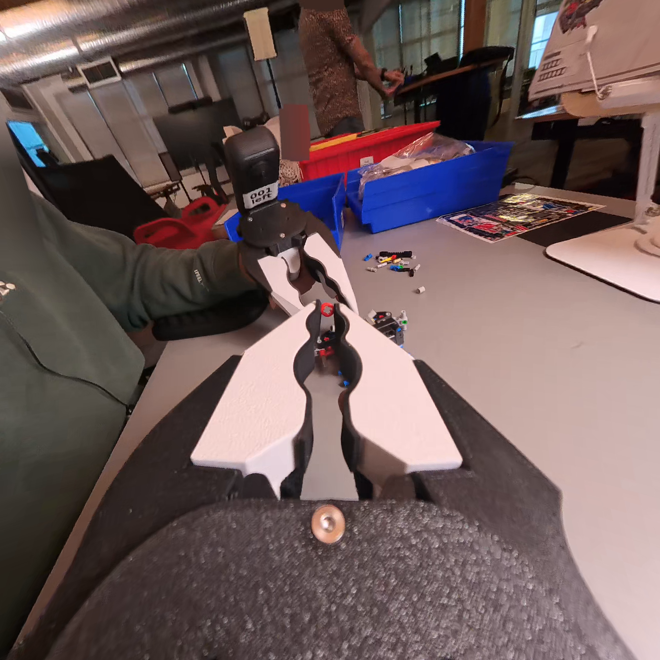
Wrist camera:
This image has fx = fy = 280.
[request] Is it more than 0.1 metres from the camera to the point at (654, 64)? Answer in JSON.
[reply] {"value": true}
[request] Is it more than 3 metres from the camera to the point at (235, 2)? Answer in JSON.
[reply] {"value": true}
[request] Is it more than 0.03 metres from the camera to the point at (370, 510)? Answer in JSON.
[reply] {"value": true}
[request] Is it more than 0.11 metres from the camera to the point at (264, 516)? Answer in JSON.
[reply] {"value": false}
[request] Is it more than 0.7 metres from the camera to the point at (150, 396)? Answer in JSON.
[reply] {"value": false}
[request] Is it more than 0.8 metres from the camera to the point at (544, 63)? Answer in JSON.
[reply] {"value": false}
